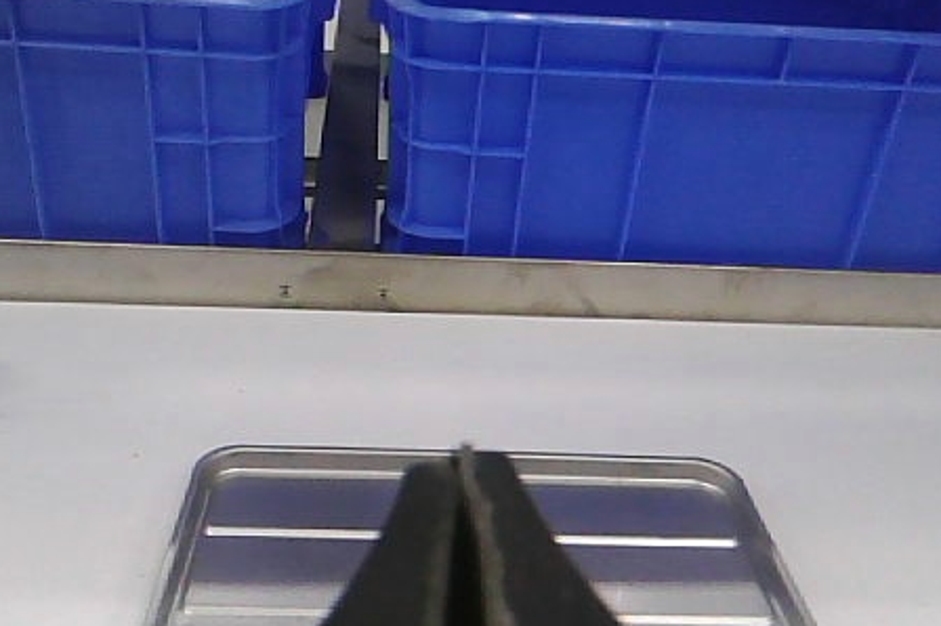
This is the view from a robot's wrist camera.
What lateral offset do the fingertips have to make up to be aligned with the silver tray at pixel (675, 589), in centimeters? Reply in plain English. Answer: To line the gripper up with the silver tray at pixel (675, 589), it needs to move 9 cm right.
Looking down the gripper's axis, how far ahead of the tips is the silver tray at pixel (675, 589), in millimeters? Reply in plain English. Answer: The silver tray at pixel (675, 589) lies ahead of the gripper tips, along the gripper axis, by 231 mm.
